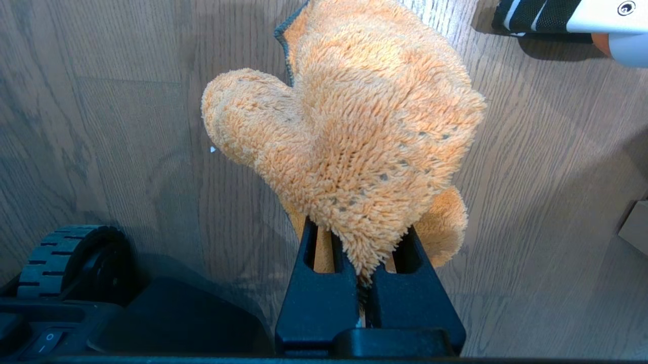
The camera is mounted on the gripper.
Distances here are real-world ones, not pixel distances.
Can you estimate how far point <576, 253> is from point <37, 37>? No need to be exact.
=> about 796 millimetres
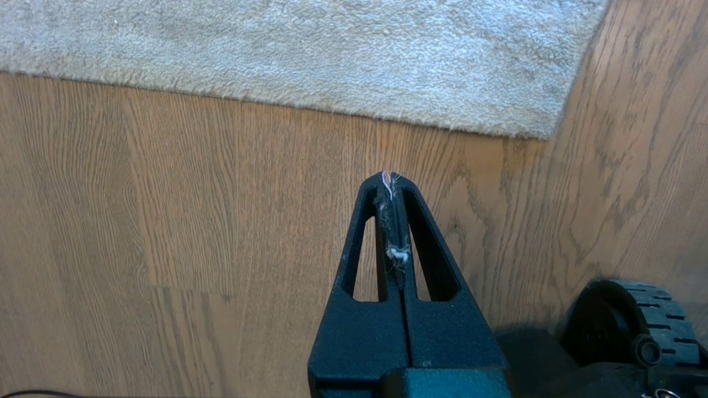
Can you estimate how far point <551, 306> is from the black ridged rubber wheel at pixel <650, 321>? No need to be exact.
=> about 138 millimetres
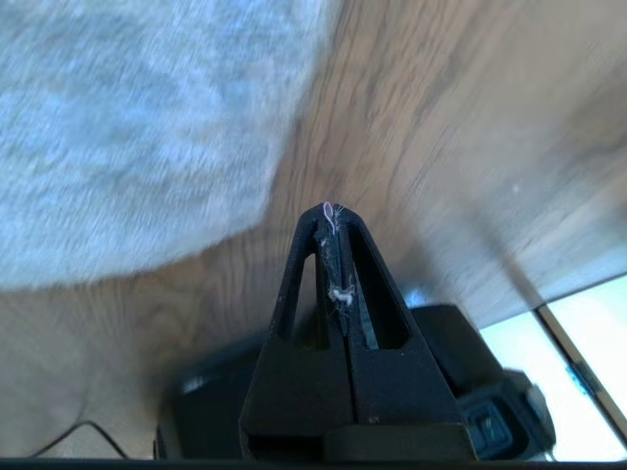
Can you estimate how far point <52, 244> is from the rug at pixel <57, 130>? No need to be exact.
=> about 86 millimetres
